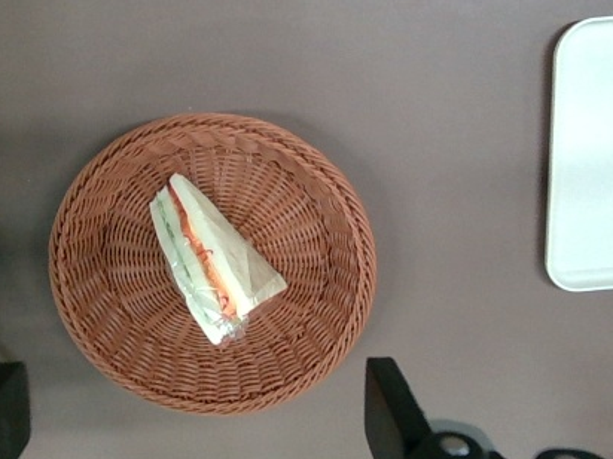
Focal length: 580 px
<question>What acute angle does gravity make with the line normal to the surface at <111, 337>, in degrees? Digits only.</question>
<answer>55</answer>
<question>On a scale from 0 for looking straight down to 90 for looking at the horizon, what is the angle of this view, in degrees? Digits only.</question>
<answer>21</answer>
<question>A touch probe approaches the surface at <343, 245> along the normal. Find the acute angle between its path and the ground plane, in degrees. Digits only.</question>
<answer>27</answer>
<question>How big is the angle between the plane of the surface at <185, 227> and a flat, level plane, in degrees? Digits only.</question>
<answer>48</answer>
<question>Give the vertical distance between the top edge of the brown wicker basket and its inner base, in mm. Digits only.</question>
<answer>45</answer>
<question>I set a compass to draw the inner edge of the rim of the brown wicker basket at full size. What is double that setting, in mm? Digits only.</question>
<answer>275</answer>
